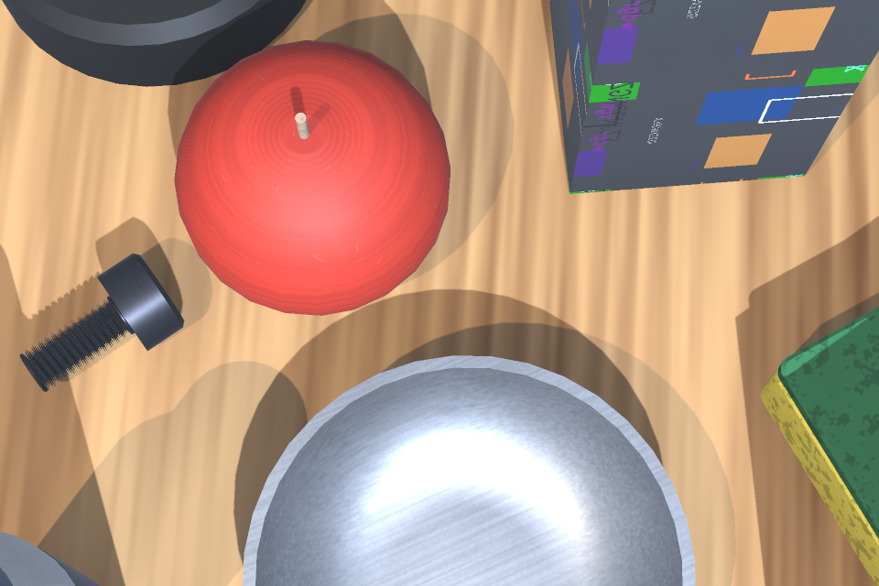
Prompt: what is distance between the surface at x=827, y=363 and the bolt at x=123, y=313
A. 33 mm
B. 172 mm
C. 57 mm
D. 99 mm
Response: B.

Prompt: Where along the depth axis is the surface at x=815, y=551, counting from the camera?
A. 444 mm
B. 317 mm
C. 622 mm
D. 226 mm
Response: A.

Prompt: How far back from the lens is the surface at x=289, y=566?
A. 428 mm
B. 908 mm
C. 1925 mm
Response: A.

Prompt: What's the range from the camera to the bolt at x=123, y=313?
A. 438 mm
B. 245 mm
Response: A.

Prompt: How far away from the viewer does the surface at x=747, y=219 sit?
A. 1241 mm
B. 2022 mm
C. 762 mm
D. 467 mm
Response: D.

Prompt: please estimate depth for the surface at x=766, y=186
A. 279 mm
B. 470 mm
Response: B.

